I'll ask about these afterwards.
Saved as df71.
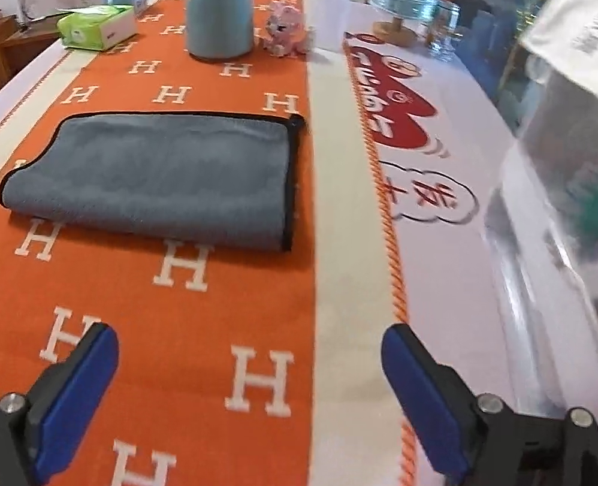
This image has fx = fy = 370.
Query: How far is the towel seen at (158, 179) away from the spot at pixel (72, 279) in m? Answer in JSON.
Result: {"value_m": 0.125}
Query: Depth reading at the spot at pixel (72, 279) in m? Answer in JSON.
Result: {"value_m": 0.264}
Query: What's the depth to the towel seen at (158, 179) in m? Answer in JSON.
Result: {"value_m": 0.325}
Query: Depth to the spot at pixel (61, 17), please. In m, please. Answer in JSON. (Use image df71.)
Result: {"value_m": 1.710}
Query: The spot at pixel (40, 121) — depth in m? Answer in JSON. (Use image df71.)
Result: {"value_m": 0.396}
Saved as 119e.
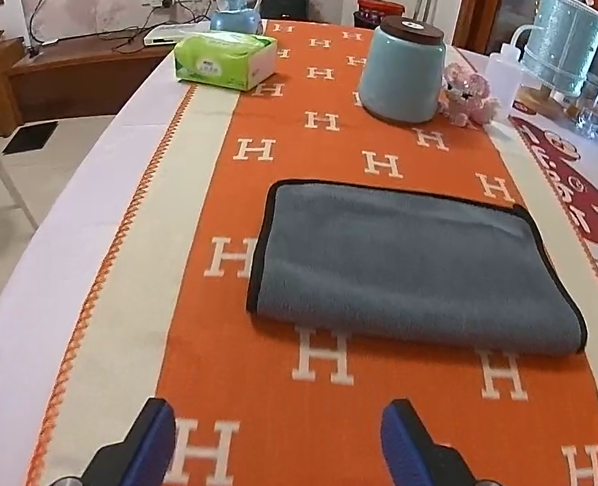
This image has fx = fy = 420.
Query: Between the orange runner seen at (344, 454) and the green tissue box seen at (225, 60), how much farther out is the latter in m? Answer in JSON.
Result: {"value_m": 0.325}
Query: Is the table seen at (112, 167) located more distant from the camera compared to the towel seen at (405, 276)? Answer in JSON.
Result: {"value": true}
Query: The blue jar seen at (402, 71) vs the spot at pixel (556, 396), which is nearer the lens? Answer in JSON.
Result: {"value": "spot at pixel (556, 396)"}
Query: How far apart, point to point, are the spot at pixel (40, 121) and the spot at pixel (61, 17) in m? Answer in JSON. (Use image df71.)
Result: {"value_m": 2.218}
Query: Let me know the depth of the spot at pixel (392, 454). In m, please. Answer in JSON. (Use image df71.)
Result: {"value_m": 0.218}
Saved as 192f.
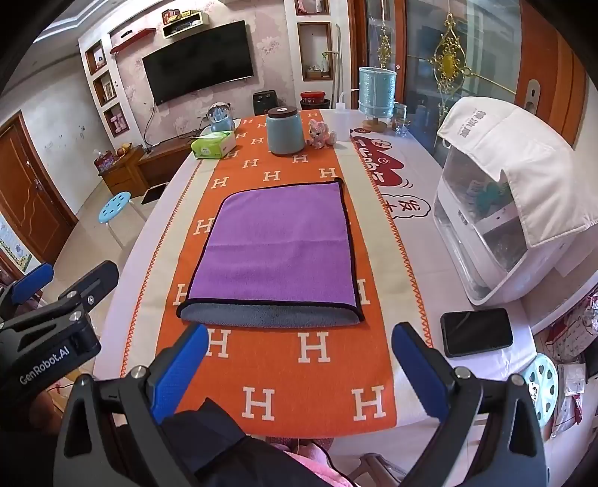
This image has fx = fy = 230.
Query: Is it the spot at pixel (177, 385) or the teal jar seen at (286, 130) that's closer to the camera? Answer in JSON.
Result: {"value": "spot at pixel (177, 385)"}
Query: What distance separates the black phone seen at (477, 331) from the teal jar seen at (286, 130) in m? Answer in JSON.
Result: {"value_m": 0.660}
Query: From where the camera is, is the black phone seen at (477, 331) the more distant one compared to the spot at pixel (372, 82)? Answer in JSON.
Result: {"value": false}
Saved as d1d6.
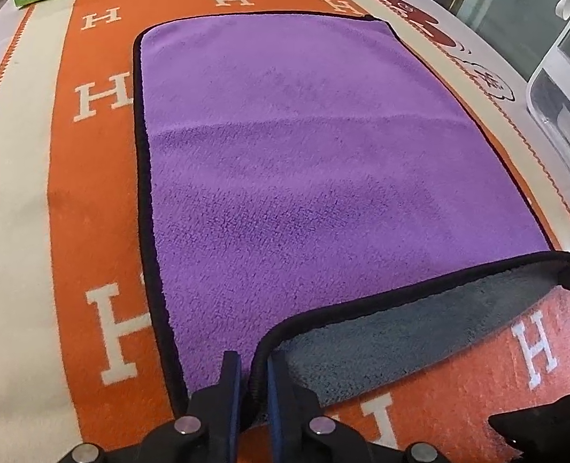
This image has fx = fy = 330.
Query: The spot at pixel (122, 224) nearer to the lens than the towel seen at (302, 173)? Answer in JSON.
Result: {"value": true}
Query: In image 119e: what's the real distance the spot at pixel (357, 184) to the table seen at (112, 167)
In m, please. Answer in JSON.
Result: {"value_m": 0.280}
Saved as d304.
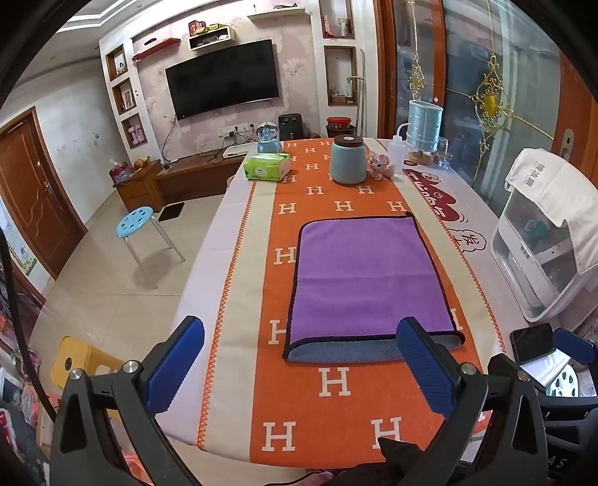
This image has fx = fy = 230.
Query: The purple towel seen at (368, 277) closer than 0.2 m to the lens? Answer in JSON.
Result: {"value": false}
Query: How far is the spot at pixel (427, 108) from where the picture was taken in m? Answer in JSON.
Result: {"value_m": 0.598}
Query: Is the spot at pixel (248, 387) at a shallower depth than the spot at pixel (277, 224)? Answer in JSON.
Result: {"value": true}
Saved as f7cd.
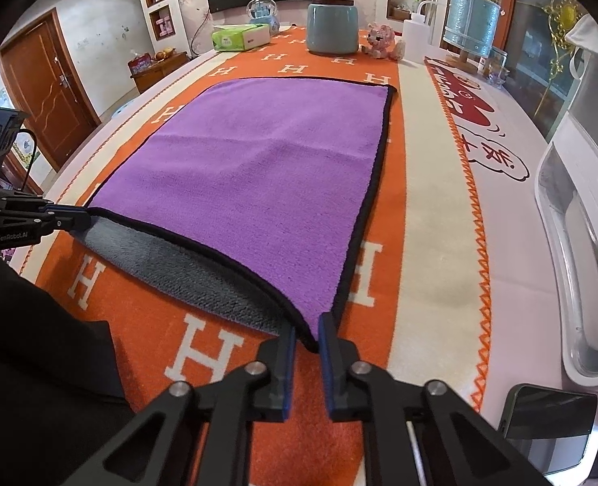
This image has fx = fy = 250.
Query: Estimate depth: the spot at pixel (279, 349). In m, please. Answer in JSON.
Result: {"value_m": 0.092}
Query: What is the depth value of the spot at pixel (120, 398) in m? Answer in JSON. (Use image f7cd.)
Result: {"value_m": 0.101}
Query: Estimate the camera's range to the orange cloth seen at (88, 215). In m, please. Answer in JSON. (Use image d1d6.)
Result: {"value_m": 0.152}
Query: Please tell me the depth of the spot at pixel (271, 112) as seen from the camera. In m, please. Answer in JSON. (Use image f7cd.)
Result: {"value_m": 0.262}
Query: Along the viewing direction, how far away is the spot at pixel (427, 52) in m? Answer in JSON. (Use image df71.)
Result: {"value_m": 0.661}
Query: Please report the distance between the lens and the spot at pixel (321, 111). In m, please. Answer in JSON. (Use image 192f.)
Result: {"value_m": 0.918}
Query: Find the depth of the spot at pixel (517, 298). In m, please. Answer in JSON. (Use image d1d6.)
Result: {"value_m": 0.178}
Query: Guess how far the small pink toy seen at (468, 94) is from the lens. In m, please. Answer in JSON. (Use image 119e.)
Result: {"value_m": 0.571}
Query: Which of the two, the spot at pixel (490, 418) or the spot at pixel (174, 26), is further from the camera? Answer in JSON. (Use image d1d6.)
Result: {"value": "spot at pixel (174, 26)"}
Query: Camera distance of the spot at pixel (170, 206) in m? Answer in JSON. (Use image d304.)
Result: {"value_m": 2.211}
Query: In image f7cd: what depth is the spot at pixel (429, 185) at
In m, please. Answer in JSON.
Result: {"value_m": 0.196}
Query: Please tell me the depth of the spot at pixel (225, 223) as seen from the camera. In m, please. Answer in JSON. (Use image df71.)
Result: {"value_m": 0.290}
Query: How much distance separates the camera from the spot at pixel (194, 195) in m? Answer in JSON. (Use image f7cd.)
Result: {"value_m": 0.198}
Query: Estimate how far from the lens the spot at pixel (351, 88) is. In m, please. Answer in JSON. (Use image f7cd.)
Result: {"value_m": 0.291}
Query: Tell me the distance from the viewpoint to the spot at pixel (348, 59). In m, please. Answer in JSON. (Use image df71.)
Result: {"value_m": 0.566}
